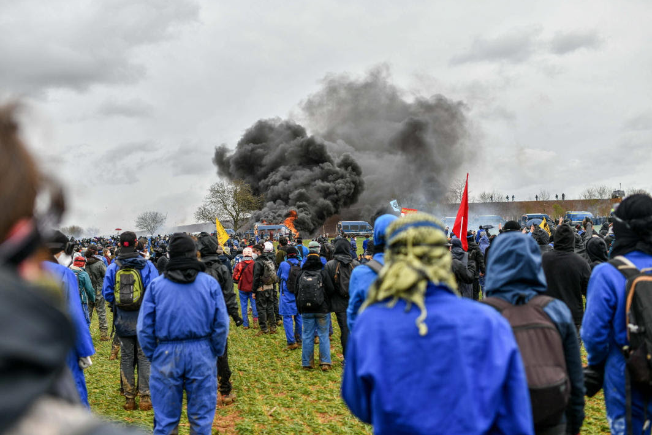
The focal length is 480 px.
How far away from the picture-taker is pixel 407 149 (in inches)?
3059

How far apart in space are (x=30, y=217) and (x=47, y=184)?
0.08 metres

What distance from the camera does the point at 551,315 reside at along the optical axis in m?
2.82

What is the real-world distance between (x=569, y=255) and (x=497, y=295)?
13.2ft

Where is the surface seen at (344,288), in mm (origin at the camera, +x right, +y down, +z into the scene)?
(293, 1155, 7836)

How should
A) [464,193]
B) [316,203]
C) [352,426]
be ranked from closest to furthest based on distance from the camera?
1. [352,426]
2. [464,193]
3. [316,203]

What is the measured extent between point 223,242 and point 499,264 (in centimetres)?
1484

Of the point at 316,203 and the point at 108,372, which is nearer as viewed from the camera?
the point at 108,372

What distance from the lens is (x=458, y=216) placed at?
28.9 feet

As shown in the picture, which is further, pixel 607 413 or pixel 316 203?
pixel 316 203

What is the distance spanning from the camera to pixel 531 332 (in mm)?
2758

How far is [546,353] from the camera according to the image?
2.72 meters

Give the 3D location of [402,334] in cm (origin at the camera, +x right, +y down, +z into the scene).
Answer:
(33, 50, 208)

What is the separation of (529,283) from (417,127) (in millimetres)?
76787

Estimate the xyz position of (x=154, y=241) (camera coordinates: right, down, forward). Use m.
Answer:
(-13.89, 1.91, 39.25)

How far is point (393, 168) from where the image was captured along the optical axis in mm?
74437

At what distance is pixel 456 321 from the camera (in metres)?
2.06

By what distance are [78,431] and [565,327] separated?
2.75 m

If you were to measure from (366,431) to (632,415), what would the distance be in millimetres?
3270

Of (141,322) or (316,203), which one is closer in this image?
(141,322)

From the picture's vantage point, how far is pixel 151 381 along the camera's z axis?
4.39 m

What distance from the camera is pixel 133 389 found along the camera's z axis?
22.1ft

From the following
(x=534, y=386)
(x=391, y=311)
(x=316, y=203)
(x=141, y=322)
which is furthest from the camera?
(x=316, y=203)
